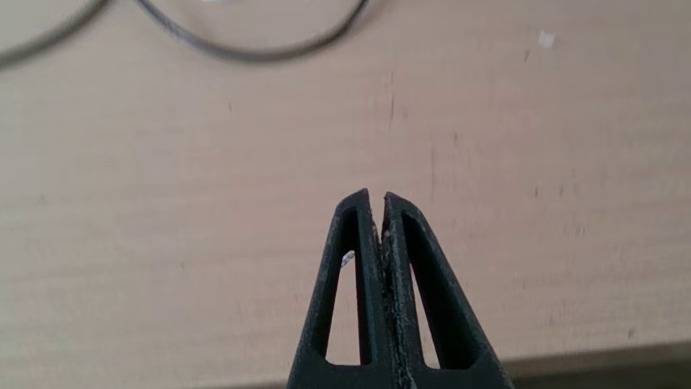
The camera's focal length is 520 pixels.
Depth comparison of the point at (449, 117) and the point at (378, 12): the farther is the point at (378, 12).
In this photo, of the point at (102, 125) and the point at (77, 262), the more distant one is the point at (102, 125).
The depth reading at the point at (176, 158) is 0.343 meters.
